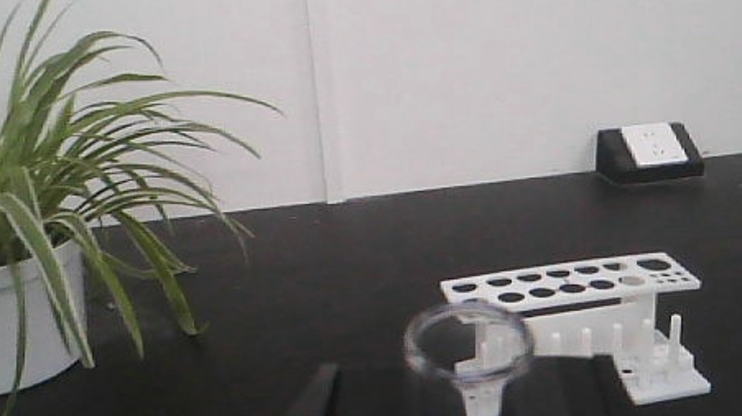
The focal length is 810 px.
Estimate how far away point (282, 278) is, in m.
0.973
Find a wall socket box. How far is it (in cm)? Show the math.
Pixel: (653, 152)
Edge pixels: (596, 159), (694, 147)
Apparent size = √((694 - 596)² + (159 - 147)²) = 99 px
Real size ≈ 15.6 cm
Depth = focal length · real size / apparent size = 810 · 15.6 / 99 = 127.6 cm
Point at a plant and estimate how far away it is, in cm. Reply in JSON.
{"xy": [73, 160], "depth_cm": 74.3}
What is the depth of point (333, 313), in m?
0.883
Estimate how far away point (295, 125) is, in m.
1.185
